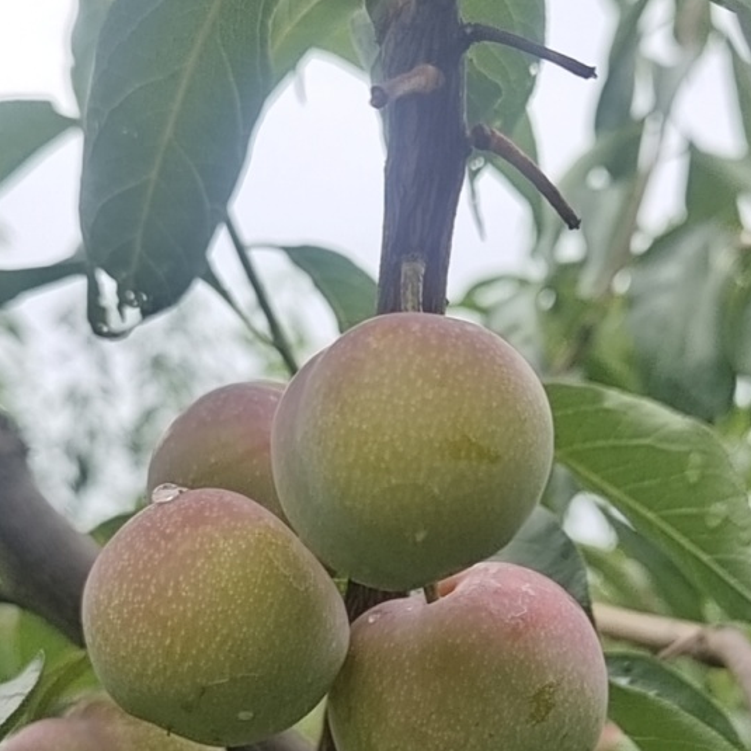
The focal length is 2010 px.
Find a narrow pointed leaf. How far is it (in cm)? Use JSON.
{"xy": [180, 97], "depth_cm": 33.5}
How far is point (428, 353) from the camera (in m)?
0.267
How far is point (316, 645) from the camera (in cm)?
28.6
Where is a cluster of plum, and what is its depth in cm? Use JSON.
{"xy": [289, 643], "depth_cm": 28.2}
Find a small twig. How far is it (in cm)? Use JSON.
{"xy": [264, 301], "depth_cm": 38.5}
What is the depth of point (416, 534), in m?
0.266
